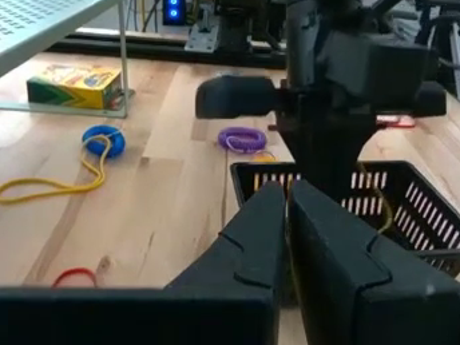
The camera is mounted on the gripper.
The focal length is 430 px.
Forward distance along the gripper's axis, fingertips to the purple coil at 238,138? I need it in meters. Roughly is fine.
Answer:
0.36 m
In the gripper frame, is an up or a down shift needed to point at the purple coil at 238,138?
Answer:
down
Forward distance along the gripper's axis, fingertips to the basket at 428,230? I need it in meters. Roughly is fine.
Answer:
0.18 m
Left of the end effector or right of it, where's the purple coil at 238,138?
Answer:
left
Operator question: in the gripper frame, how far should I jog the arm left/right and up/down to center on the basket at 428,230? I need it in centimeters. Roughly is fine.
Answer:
right 13 cm, down 14 cm
